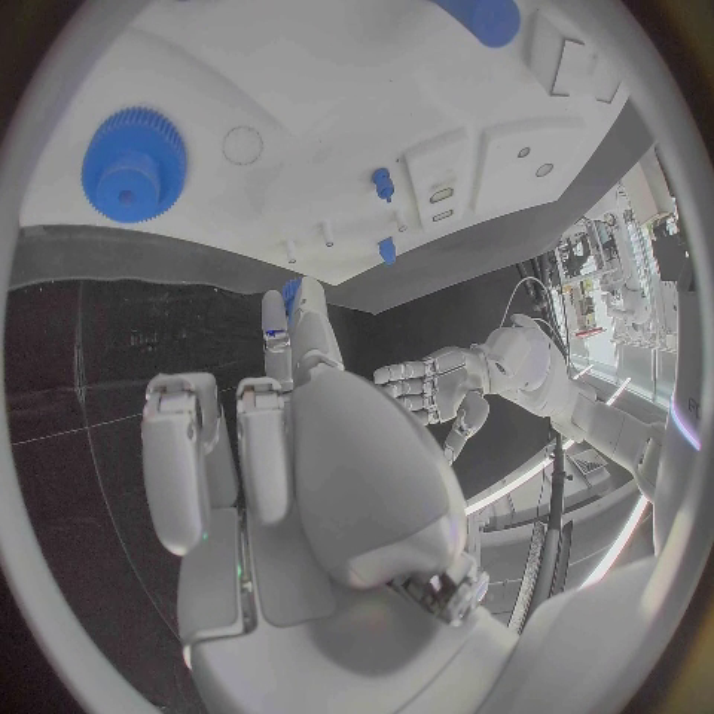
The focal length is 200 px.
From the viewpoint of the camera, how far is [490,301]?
80.1 cm

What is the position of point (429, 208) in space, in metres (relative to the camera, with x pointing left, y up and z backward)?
(-0.082, 0.123, -0.177)

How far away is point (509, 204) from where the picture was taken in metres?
0.176

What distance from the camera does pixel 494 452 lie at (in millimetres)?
924

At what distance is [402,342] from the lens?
94.2 cm

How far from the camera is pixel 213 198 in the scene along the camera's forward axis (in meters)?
0.103

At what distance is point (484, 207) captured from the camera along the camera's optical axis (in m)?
0.180

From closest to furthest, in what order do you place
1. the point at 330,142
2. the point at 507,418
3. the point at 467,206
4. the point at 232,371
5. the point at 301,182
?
1. the point at 330,142
2. the point at 301,182
3. the point at 467,206
4. the point at 232,371
5. the point at 507,418

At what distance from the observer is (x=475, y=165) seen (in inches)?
4.98

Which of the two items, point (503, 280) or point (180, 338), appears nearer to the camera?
point (180, 338)

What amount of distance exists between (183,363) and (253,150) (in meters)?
0.622

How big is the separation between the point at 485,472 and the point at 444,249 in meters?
1.136

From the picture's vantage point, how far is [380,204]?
17.1cm

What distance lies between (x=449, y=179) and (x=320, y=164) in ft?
0.371

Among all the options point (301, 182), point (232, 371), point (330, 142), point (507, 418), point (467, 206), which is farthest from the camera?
point (507, 418)

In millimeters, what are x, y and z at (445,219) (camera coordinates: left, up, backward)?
(-112, 129, -199)

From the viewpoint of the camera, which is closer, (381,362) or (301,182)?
(301,182)

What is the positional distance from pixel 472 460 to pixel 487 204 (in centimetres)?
111.8

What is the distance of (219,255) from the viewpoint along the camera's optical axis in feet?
0.550

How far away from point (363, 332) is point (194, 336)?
739 mm

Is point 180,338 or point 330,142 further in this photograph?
point 180,338

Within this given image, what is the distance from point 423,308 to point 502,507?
3.057 m

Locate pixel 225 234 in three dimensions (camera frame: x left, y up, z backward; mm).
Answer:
(106, 84, -140)
